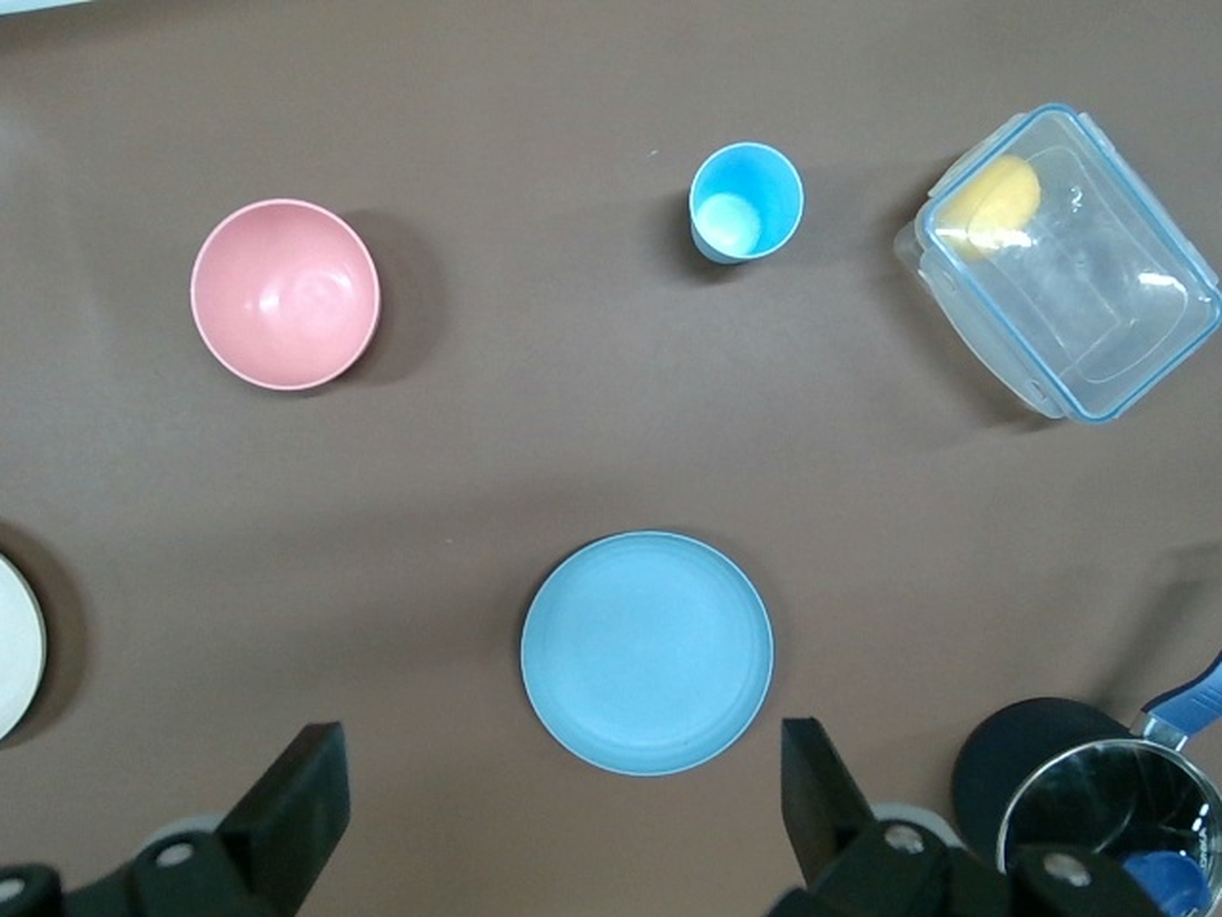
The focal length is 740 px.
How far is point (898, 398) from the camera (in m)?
0.586
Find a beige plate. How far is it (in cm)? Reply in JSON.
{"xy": [16, 652], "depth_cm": 58.2}
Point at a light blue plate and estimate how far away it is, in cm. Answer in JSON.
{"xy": [648, 652], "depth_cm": 60.1}
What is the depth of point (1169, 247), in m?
0.520
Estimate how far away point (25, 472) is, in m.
0.590
